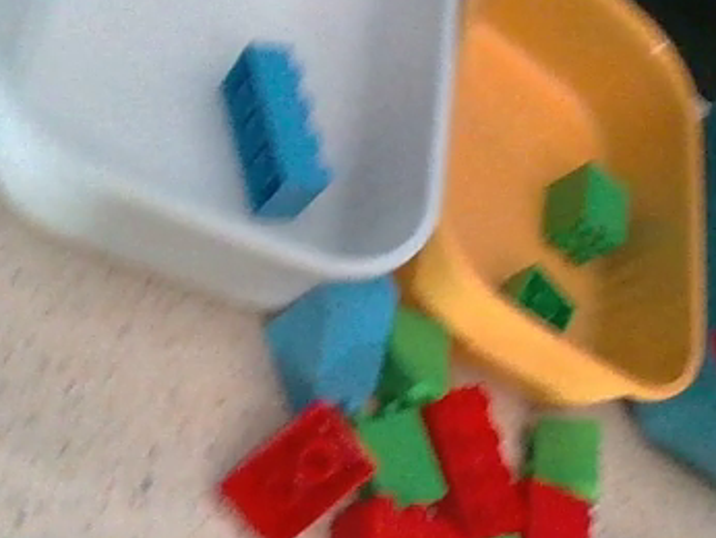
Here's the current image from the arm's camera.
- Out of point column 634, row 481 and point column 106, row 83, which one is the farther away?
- Point column 634, row 481.
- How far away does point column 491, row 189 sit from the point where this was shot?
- Approx. 42.9cm.
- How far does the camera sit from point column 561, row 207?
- Approx. 43.5cm.
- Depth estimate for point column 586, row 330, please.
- Approx. 42.4cm.
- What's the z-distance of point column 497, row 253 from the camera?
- Approx. 41.1cm.
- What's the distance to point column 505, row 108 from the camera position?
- Approx. 46.4cm.
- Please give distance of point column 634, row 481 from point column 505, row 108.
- Approx. 21.8cm.
